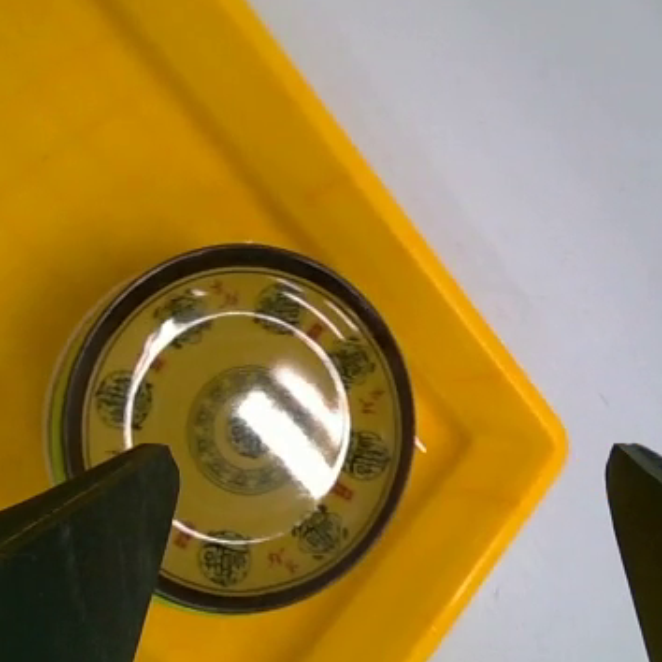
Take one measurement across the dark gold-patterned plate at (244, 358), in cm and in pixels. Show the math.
Real span ≈ 15.0 cm
Edges: (127, 287), (357, 558)
Span in pixels = √((357 − 127)² + (558 − 287)²) = 355 px
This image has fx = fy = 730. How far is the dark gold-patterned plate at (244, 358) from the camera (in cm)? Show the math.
Distance from the camera = focal length × real span / span in pixels = 730 × 15.0 / 355 = 30.8 cm
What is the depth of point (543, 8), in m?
0.47
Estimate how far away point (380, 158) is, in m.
0.40
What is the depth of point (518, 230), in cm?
45.1
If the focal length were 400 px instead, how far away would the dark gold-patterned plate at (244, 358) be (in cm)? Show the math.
Distance from the camera = focal length × real span / span in pixels = 400 × 15.0 / 355 = 16.9 cm
